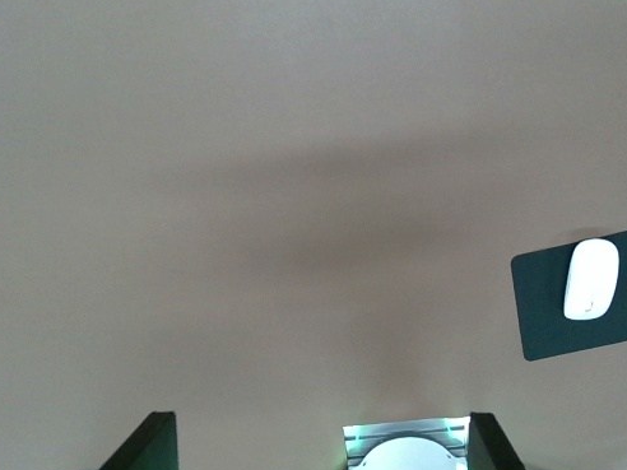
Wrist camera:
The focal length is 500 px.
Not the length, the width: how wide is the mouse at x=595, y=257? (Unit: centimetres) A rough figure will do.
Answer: 6 centimetres
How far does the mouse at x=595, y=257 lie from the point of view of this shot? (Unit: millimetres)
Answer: 589 millimetres
